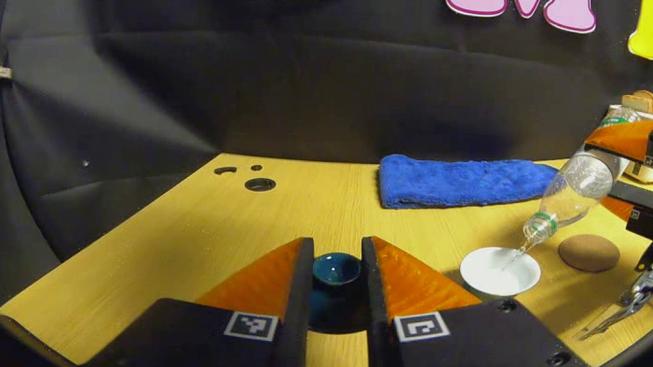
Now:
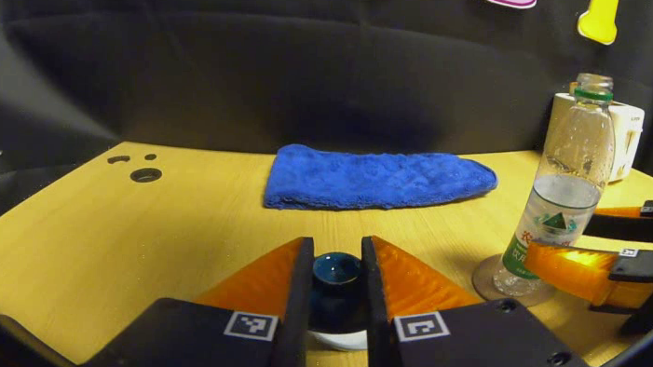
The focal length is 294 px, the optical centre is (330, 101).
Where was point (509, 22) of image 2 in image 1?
[574, 45]
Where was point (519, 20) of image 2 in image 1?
[582, 43]
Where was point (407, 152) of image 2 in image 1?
[489, 159]
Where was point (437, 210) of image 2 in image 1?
[522, 206]
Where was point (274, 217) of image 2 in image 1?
[394, 216]
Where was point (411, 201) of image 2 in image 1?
[502, 198]
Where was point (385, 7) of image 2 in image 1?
[478, 35]
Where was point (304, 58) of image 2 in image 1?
[412, 79]
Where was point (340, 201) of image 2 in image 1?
[447, 200]
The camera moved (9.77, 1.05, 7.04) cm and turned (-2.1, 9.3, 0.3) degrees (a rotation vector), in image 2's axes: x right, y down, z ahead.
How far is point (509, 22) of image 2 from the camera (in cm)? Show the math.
In image 1: (574, 45)
Lens distortion: too large to triangulate
Depth by eye ≈ 42.9 cm
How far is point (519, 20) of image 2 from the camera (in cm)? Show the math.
In image 1: (582, 43)
Lens distortion: too large to triangulate
Depth by eye ≈ 42.7 cm
